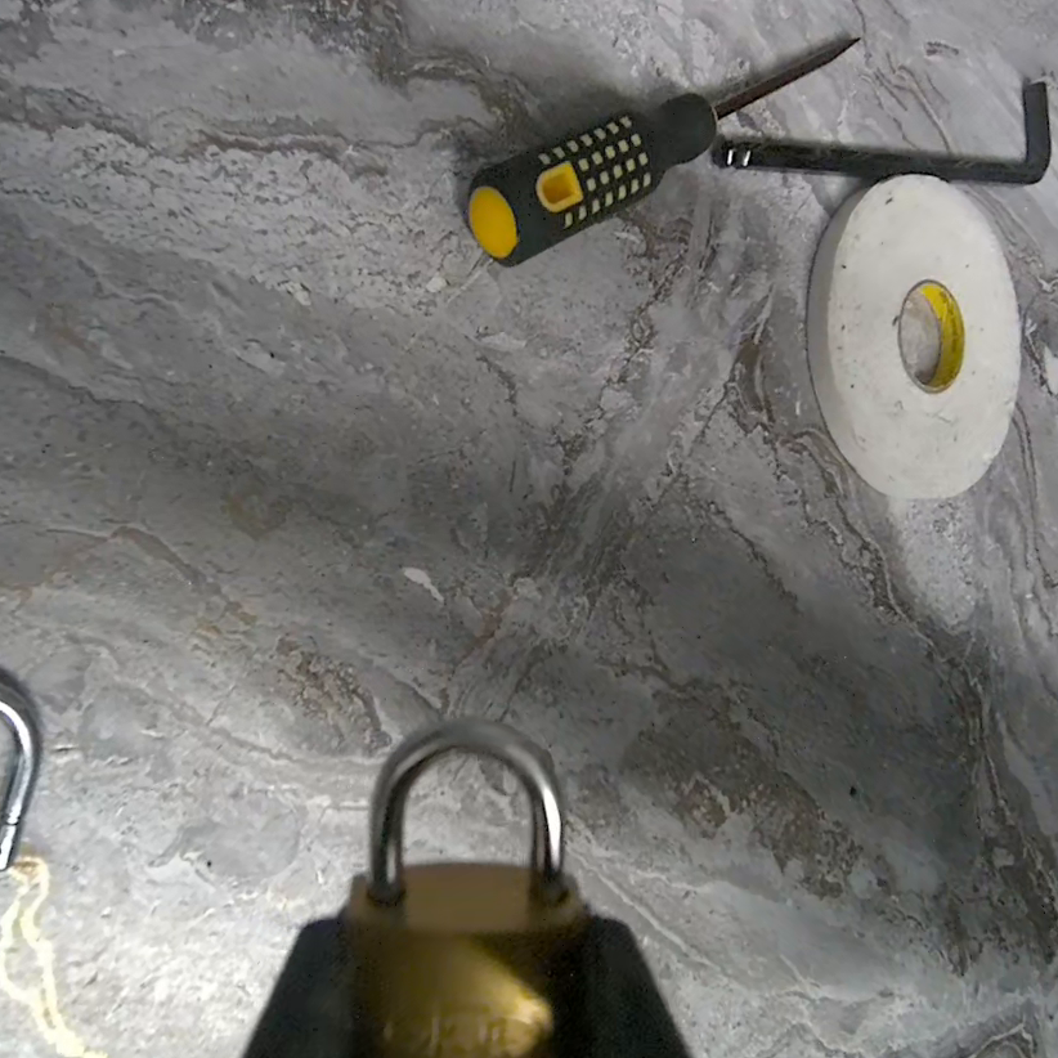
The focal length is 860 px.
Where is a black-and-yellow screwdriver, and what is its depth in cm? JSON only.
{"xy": [548, 192], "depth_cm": 22.9}
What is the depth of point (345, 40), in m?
0.231
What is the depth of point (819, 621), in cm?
31.9
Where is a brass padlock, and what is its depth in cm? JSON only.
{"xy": [462, 932], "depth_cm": 8.4}
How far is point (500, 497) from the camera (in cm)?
25.3
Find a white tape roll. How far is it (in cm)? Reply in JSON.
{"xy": [909, 278], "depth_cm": 33.2}
